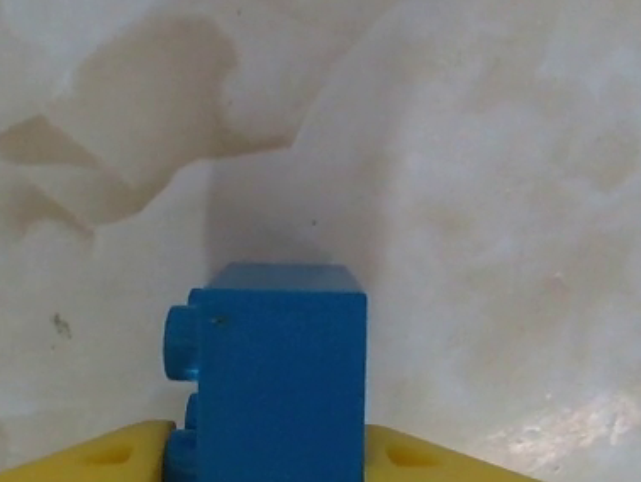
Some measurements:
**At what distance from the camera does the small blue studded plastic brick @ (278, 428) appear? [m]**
0.076 meters or so.

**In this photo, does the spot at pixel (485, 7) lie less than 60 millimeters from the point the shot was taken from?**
no

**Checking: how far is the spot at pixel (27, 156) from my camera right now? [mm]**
The depth is 100 millimeters.

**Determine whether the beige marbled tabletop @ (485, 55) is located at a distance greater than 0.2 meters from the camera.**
no

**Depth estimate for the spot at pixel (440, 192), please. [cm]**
Somewhere near 11.2 centimeters.

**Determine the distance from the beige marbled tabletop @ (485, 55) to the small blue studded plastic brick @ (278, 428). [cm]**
Looks like 7.1 centimeters.

